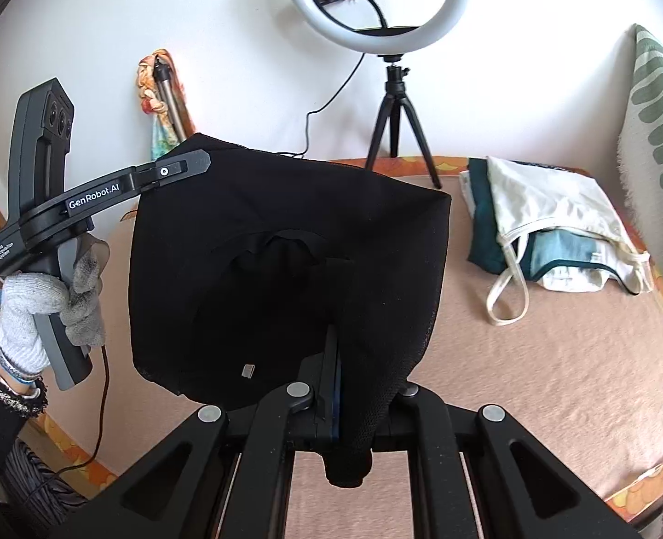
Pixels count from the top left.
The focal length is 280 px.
**Question:** How much distance separates the camera from the tripod at pixel (390, 86)? No need to be exact.
**Answer:** 345 millimeters

**Question:** If you stretched a string from the spot at pixel (485, 297) straight to the tripod at pixel (390, 86), how long would it be? No need to be exact.
**Answer:** 316 millimeters

**Question:** From this vantage point, how far off is the spot at pixel (517, 159)? No need to be exact.
**Answer:** 469 millimeters

